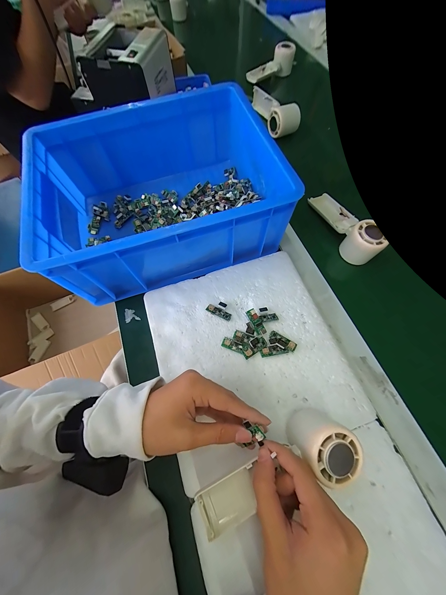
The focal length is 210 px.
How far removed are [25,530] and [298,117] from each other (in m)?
0.729

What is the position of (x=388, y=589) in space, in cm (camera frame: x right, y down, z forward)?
(16.4, 28.9, 21.3)

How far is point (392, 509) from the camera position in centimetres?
23.5

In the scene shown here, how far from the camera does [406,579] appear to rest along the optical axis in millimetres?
215

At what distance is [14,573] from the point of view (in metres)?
0.149

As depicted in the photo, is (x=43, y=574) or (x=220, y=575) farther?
(x=220, y=575)

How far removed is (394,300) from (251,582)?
483mm

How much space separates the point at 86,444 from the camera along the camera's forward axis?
206mm

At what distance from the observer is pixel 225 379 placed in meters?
0.289

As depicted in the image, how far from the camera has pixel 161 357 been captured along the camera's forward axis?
0.307 m

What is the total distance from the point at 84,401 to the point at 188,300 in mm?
178

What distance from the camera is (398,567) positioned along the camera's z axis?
21.8cm

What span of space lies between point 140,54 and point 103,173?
20.4cm

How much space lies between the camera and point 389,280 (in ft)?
1.463

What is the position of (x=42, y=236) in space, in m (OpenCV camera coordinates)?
(-0.220, -0.075, 0.263)

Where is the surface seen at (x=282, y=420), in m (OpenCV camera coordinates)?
(0.075, 0.153, 0.268)

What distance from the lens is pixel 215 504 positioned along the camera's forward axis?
213 millimetres

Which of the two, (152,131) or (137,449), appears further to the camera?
(152,131)

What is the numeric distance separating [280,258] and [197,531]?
0.369 metres

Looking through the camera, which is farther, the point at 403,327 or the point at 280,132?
the point at 280,132

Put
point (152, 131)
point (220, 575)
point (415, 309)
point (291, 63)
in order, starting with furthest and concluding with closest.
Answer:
point (291, 63), point (415, 309), point (152, 131), point (220, 575)

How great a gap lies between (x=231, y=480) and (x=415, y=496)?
0.211 meters

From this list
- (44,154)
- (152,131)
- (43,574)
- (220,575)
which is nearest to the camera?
(43,574)
